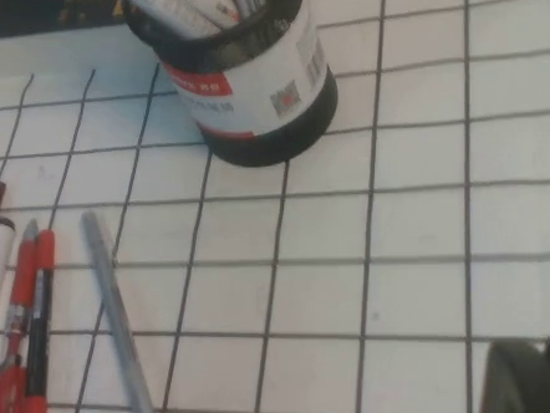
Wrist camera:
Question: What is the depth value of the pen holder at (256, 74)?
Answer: 37 centimeters or so.

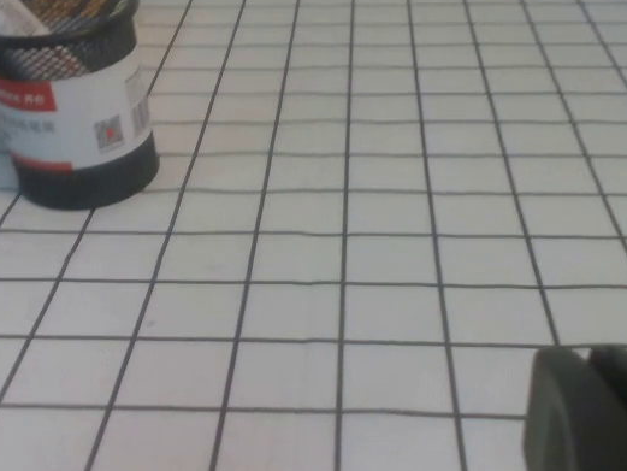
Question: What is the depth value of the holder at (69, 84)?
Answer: 37 centimeters or so.

